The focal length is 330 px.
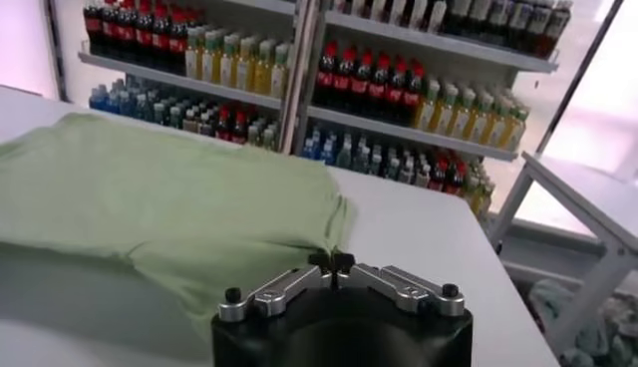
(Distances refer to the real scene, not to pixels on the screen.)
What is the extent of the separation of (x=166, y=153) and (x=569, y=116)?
1.981 meters

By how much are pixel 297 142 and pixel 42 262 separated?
1102 mm

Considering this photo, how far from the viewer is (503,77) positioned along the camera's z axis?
5.047 feet

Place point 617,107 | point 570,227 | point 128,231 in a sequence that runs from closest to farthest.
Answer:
point 128,231 → point 617,107 → point 570,227

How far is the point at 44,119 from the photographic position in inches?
24.79

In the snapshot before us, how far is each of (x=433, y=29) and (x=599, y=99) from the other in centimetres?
113.1

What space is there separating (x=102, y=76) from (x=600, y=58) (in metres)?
2.760

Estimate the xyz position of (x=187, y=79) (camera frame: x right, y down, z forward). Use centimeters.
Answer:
(-55.1, -44.0, 134.3)

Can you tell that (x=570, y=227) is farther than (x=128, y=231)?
Yes

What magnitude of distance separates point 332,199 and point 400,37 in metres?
0.907

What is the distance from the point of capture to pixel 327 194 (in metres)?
0.588

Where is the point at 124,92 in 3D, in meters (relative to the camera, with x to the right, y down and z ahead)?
(-0.861, -0.411, 1.422)

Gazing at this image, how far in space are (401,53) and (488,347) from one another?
1353 mm

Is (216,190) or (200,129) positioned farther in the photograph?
(200,129)

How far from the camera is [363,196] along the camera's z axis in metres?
0.618

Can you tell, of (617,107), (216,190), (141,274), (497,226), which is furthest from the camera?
(617,107)

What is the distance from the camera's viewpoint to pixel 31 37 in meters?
1.980

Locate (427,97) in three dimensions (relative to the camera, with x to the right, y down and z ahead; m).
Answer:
(0.409, -0.353, 1.295)

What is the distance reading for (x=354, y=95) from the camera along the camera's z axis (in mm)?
1327

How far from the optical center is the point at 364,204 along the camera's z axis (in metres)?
0.593

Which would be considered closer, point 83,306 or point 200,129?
point 83,306

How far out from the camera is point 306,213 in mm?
524

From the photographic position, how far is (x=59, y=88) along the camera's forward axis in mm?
2077
